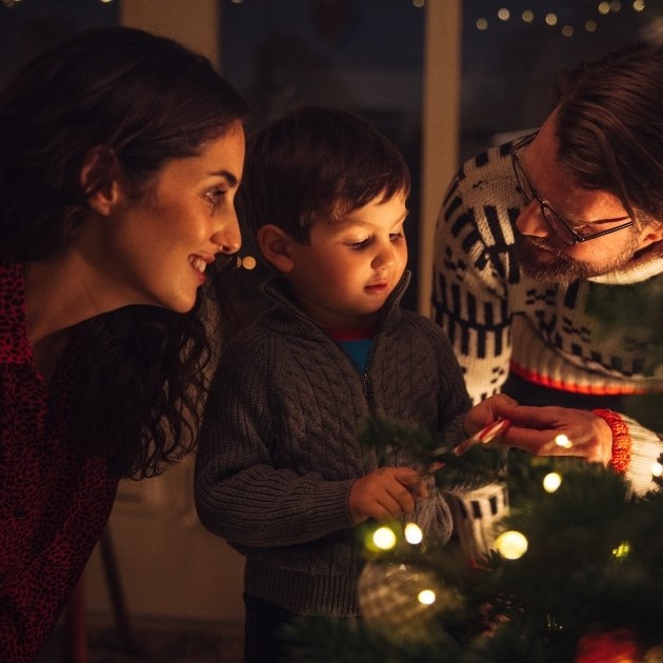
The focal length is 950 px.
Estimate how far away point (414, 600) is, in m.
0.79
